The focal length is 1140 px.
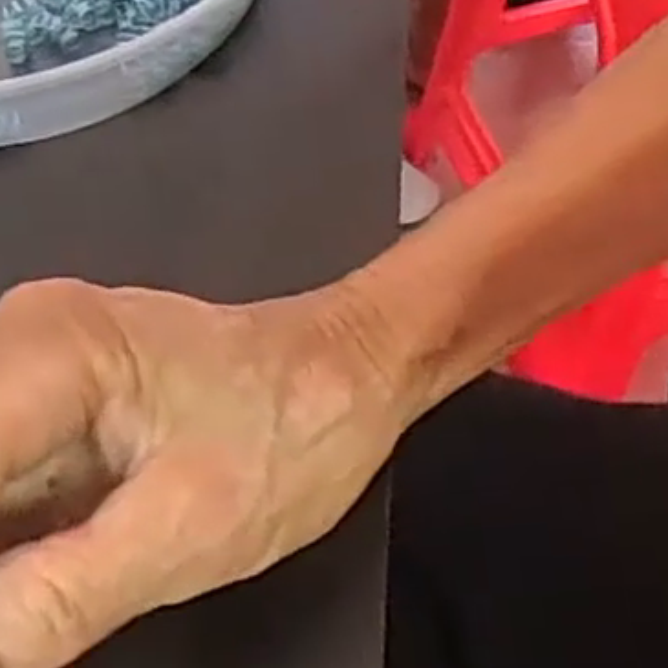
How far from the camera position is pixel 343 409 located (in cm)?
23.2

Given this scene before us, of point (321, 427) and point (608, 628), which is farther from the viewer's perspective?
point (608, 628)

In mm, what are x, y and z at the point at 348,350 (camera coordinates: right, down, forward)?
(3, 3, 244)

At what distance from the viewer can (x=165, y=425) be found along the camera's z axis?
21.7 centimetres

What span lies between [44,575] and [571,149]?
162mm

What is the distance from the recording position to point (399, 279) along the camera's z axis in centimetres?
25.8

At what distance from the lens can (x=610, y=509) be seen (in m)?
0.53

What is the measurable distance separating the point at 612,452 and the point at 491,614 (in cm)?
8.8

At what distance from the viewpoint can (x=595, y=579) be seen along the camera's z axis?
52.9cm

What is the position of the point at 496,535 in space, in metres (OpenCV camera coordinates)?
(0.070, 0.086, 0.532)

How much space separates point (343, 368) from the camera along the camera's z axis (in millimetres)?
239

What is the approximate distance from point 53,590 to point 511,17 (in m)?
1.18

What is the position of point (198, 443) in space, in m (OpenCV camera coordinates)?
(-0.026, 0.020, 0.217)

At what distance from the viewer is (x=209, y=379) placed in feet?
0.73

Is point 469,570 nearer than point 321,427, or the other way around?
point 321,427

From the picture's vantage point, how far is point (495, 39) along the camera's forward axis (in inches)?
51.14

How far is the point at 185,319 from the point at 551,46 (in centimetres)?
132.2

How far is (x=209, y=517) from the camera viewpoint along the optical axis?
0.21 metres

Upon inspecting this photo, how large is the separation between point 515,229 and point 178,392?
0.309ft

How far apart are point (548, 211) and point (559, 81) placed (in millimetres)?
1311
